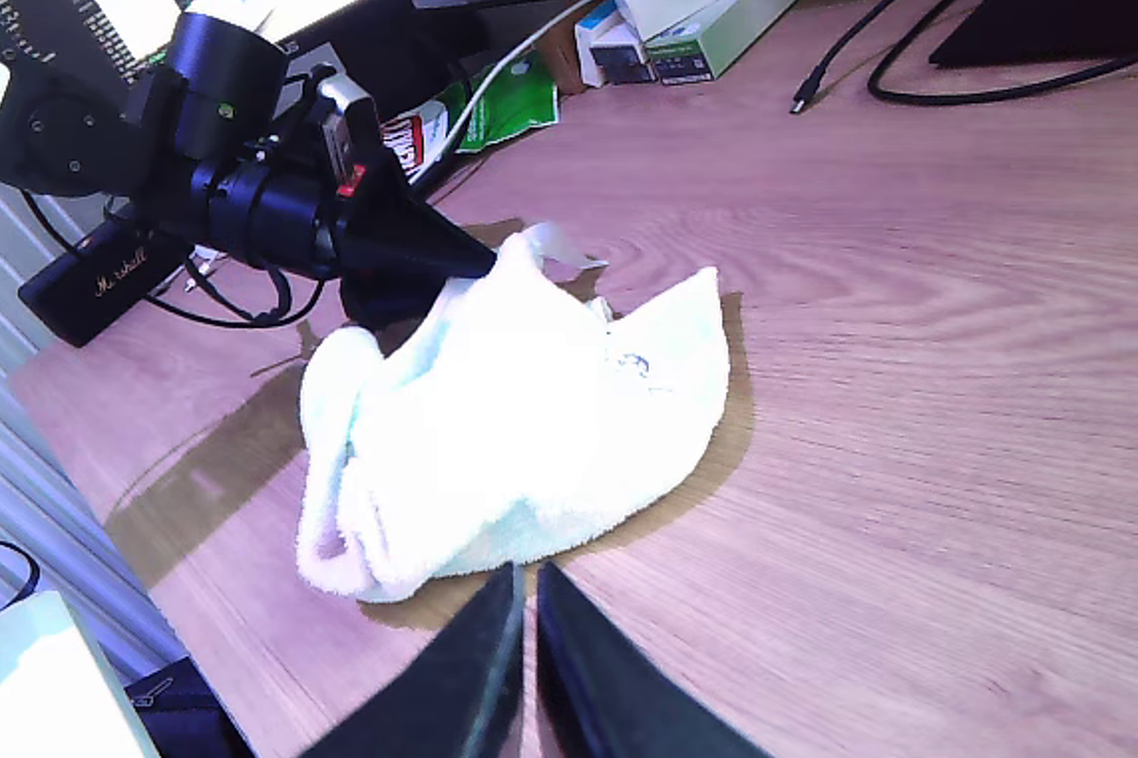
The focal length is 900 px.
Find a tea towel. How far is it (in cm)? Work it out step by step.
Position in the image: (522, 428)
Edges: (309, 459), (725, 338)
Size in the image = sqrt((725 - 309)^2 + (459 - 338)^2) = 433 px
True size: about 17.6 cm
Depth = focal length * true size / size in the image = 900 * 17.6 / 433 = 36.6 cm
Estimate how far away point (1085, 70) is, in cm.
38.0
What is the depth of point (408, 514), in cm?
33.1
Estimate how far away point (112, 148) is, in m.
0.432
